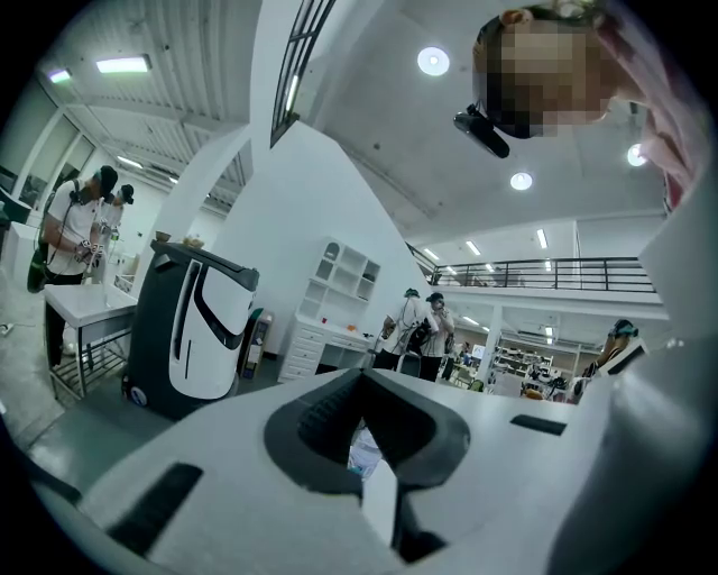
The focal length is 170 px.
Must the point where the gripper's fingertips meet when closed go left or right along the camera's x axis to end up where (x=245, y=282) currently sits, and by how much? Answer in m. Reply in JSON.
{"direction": "left", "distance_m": 0.679}

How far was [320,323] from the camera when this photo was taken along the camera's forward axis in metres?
2.029

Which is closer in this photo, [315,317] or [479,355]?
[315,317]

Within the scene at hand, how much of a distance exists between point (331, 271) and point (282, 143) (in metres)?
2.163

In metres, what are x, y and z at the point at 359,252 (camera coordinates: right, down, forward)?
(0.024, -0.482, 2.397)

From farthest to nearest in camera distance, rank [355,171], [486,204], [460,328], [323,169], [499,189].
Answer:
1. [460,328]
2. [486,204]
3. [499,189]
4. [355,171]
5. [323,169]

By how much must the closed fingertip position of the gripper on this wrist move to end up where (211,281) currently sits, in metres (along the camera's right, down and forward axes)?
(-0.777, -0.076, 0.614)

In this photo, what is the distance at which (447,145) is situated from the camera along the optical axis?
3.522 metres

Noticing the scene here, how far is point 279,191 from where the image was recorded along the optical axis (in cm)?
204.0

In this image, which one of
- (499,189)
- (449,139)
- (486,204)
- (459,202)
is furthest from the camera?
(459,202)

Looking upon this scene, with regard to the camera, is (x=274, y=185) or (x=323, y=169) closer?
(x=274, y=185)

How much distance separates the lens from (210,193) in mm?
2891

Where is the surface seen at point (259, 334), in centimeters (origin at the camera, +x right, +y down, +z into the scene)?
(-92.1, 45.7, 142.2)

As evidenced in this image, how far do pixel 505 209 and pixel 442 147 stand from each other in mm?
3052

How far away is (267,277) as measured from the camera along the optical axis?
6.559 feet

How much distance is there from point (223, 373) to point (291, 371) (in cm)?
95.6

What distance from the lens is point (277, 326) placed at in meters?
2.061

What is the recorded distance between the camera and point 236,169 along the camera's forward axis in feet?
7.145

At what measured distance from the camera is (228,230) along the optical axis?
5.791 ft

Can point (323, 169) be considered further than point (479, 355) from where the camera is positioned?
No

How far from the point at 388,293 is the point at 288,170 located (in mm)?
2525

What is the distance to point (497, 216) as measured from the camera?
15.678 ft

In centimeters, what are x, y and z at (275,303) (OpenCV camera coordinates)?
(-106.4, 23.6, 204.5)

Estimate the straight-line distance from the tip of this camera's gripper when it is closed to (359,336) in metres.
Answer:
2.274

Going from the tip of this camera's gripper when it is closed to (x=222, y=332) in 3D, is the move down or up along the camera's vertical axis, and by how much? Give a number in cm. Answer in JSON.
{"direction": "down", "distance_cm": 21.0}

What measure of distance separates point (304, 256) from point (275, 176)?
1.242m

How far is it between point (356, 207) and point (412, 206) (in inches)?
190.13
